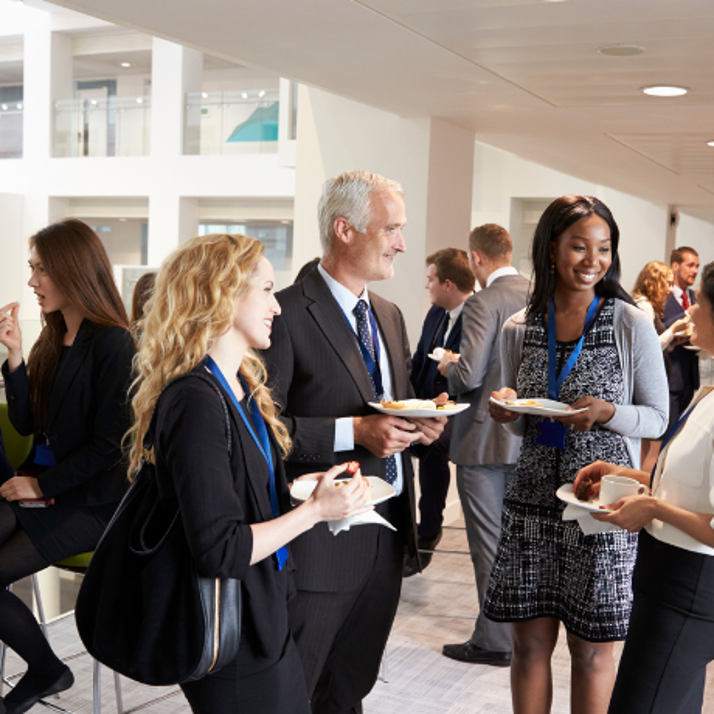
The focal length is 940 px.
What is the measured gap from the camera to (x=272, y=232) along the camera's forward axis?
55.9 feet

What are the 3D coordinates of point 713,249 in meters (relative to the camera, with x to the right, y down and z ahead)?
(6.54, -1.98, 17.18)

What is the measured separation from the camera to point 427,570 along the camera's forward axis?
16.0ft

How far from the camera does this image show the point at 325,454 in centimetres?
211

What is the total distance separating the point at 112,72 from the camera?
818 inches

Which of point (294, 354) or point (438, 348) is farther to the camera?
point (438, 348)

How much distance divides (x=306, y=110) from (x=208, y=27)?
89.3 inches

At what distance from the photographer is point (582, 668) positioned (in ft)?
7.80

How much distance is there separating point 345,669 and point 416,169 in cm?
386

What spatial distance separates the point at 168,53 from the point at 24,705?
615 inches

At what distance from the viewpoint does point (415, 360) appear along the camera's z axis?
4820mm

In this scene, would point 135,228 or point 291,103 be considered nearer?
point 291,103

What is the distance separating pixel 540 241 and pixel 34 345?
5.31 ft

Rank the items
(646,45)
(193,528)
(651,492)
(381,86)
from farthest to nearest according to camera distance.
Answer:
(381,86), (646,45), (651,492), (193,528)

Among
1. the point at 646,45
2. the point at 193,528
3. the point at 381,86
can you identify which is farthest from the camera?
the point at 381,86

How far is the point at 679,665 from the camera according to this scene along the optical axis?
1799mm

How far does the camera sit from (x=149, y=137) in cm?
1729

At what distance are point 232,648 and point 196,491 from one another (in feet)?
0.94

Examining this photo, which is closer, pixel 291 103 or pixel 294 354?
pixel 294 354

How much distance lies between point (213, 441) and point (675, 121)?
4.92 metres

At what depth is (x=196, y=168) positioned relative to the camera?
16830 mm

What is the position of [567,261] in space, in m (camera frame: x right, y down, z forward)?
(0.54, -0.25, 2.42)

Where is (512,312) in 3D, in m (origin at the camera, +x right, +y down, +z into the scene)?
(0.63, -0.18, 3.81)
